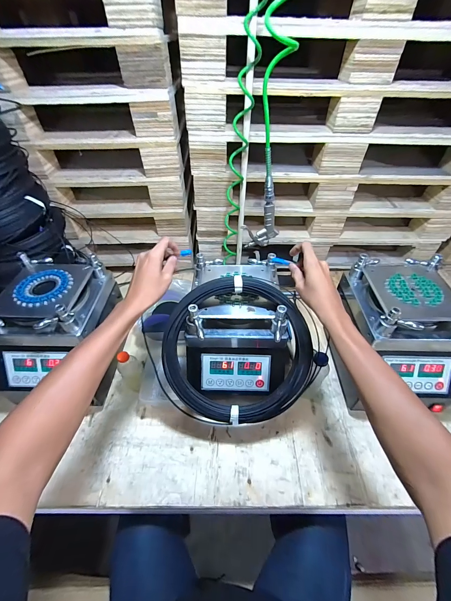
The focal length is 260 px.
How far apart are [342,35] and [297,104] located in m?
0.420

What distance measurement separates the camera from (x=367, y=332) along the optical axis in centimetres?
56.6

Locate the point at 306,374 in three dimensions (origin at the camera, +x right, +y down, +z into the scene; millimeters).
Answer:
(173, 158, 549)

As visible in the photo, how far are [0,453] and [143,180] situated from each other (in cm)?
90.2

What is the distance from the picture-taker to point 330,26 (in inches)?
25.53

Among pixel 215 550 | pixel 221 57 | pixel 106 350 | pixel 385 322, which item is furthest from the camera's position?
pixel 215 550

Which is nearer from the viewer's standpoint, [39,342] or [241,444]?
[39,342]

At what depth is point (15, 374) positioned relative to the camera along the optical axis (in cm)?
58.2

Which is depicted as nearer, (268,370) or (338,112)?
(268,370)

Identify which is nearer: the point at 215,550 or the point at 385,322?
the point at 385,322

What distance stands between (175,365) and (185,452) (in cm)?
22.0

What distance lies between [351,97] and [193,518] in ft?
5.412

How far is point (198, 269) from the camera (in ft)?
2.134

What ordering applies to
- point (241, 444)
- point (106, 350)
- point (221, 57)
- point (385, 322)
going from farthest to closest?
point (221, 57) > point (241, 444) > point (385, 322) > point (106, 350)

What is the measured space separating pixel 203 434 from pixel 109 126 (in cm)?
128.4

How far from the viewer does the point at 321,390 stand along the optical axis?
0.691 metres

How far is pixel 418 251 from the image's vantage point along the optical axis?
1.128 metres

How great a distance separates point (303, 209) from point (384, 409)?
2.810 feet

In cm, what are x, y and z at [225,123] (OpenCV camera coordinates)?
(0.1, -56.5, 82.6)

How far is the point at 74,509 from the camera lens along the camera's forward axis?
53.7cm

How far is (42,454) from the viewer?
0.922ft

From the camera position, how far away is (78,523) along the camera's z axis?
61.3 cm

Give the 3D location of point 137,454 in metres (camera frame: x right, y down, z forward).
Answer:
(-0.203, 0.356, 0.597)
